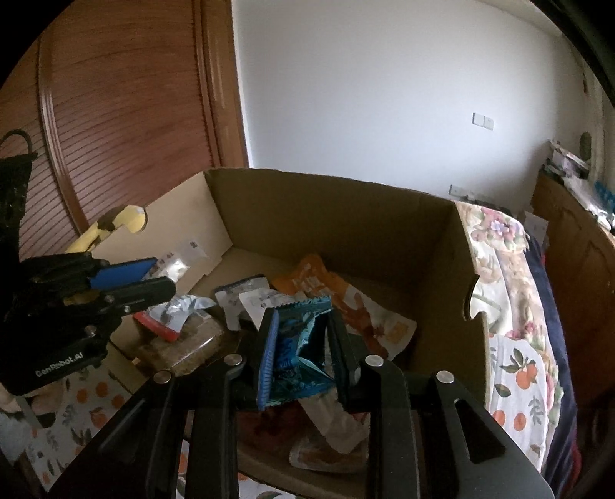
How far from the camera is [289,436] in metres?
0.146

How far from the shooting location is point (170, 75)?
2.036 feet

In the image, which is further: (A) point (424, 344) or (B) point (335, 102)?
(B) point (335, 102)

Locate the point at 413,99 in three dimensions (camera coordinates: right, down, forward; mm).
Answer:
(788, -1084, 1259)

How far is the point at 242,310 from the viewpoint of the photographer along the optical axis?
0.237 metres

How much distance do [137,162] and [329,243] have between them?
2.596ft

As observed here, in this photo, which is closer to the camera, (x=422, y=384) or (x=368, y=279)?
(x=422, y=384)

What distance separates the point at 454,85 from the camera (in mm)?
1050

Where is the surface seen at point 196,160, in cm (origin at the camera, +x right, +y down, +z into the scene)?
(-46.6, -41.7, 92.2)

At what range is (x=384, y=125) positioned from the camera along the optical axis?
147.9 centimetres

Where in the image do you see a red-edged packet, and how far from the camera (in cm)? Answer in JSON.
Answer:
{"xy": [157, 326], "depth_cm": 19.4}

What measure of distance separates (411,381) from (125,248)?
26.1 cm

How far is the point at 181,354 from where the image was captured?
18.2 centimetres

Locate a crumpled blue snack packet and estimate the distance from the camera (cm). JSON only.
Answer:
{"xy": [296, 345], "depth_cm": 10.3}

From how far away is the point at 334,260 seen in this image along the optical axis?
0.951 feet

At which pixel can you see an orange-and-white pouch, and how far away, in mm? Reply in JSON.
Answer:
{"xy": [361, 311], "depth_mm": 230}

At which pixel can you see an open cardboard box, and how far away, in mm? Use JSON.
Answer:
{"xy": [346, 215], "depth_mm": 247}

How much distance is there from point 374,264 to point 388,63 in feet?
5.530

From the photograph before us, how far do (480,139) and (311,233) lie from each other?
176.1cm

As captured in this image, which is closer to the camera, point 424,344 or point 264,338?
point 264,338

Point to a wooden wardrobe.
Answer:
[115, 115]

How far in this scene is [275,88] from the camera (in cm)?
159.3
